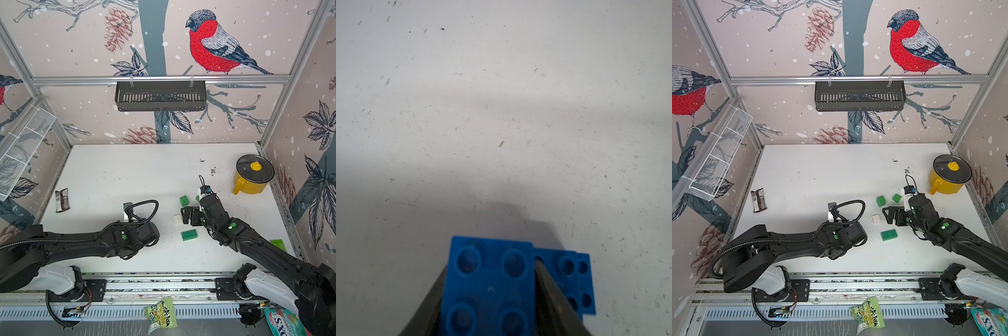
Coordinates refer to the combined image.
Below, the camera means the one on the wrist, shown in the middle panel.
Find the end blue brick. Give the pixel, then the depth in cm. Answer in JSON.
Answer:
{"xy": [491, 289], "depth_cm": 6.6}

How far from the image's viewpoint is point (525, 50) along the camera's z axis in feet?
0.816

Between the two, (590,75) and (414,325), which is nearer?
(414,325)

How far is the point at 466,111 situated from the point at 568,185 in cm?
12.9

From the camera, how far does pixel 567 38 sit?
263mm

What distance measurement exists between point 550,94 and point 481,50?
4.33 inches

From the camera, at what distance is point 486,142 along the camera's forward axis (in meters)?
0.193

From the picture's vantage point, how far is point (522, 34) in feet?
0.857

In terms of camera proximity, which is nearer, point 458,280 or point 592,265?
point 458,280

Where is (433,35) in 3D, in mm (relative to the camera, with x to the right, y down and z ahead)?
(-98, -173, 252)

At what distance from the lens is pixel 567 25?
10.80 inches

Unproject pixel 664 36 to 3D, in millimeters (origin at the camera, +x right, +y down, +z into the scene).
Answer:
(224, -174, 276)

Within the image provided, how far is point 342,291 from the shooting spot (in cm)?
13.9

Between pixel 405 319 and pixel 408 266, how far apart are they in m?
0.033

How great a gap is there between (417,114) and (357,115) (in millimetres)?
66

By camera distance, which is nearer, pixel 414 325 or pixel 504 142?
pixel 414 325

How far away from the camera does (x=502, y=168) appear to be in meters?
0.185

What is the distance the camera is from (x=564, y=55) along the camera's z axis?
0.249 meters
